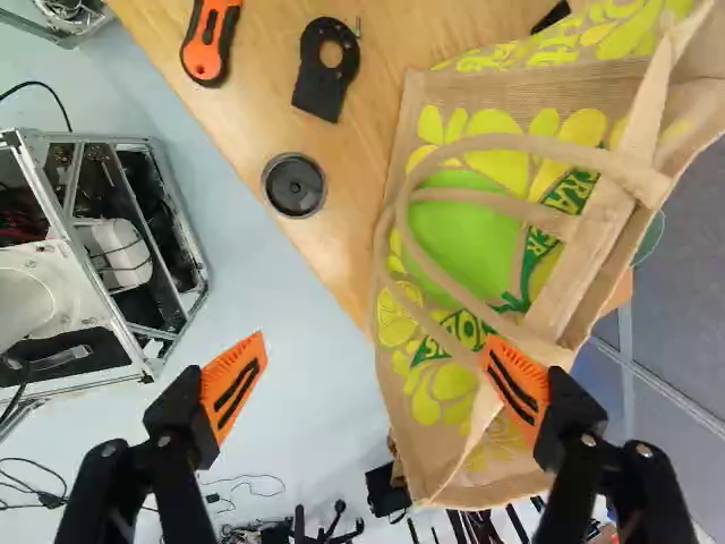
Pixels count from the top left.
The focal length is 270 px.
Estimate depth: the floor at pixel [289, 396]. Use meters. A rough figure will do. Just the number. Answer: 1.48
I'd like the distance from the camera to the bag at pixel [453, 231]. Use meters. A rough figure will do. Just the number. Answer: 0.35
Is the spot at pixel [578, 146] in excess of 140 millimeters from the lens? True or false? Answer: True
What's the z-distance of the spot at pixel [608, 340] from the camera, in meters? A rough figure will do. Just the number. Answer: 0.98
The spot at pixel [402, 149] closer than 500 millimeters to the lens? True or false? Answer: True
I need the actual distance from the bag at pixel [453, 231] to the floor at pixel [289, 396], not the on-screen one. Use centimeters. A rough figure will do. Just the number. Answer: 143
